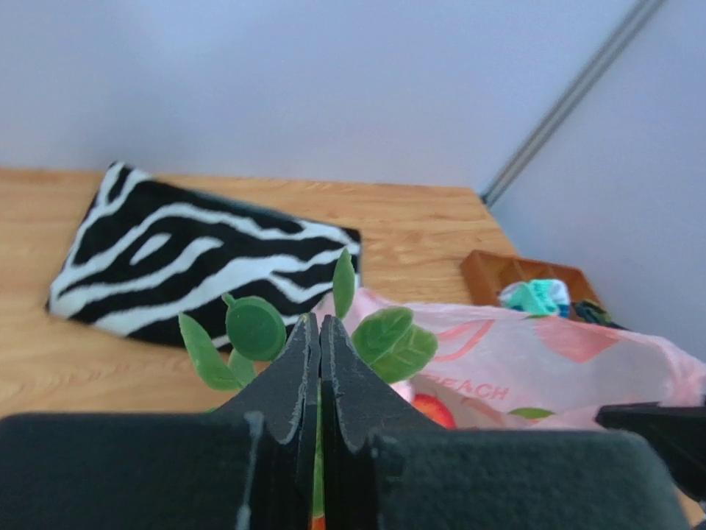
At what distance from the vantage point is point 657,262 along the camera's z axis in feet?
2.76

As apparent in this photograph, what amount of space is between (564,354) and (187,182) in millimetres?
574

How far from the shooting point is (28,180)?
610 millimetres

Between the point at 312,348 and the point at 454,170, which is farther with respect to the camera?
the point at 454,170

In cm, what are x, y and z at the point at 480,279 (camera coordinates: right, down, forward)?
(21.5, 2.5, 82.5)

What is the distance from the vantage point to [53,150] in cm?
62.1

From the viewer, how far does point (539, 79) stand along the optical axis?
887 mm

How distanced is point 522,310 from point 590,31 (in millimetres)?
501

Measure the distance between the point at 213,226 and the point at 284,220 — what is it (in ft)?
0.36

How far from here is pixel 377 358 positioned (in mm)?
148

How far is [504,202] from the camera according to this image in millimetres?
1095

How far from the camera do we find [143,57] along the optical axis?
574 millimetres

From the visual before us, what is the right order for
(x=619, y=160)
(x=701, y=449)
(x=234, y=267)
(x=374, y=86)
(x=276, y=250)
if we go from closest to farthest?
(x=701, y=449), (x=234, y=267), (x=276, y=250), (x=374, y=86), (x=619, y=160)

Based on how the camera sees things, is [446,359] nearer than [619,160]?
Yes

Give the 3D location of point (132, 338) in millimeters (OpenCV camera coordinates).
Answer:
(-252, 85, 529)

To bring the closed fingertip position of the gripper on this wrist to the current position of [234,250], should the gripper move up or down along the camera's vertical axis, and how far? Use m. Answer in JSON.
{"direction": "up", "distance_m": 0.039}

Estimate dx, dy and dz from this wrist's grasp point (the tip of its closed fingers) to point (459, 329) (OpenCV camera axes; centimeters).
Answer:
(10.4, 3.7, 28.0)

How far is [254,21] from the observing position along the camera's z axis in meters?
0.60

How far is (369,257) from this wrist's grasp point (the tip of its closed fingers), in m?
0.65

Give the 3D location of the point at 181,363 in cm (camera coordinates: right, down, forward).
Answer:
(-19.9, 11.4, 54.1)

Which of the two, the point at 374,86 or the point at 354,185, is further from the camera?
the point at 354,185

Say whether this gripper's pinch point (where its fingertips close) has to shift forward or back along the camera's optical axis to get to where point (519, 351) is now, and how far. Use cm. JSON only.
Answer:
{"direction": "forward", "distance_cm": 28.9}

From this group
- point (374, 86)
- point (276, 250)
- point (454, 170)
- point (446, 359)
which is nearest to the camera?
point (446, 359)

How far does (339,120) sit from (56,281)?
483 mm

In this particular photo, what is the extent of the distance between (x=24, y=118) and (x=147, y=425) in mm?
700

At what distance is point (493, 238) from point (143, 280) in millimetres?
685

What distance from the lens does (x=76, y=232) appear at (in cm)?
59.1
